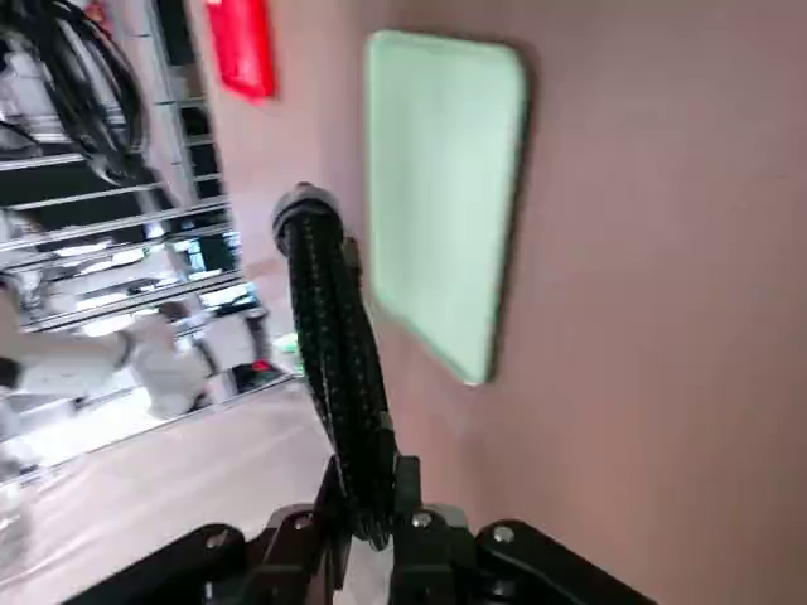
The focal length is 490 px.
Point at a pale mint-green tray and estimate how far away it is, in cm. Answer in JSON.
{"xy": [447, 100], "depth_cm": 50.0}
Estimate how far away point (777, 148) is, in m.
0.274
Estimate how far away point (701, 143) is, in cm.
30.7
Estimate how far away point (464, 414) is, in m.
0.669
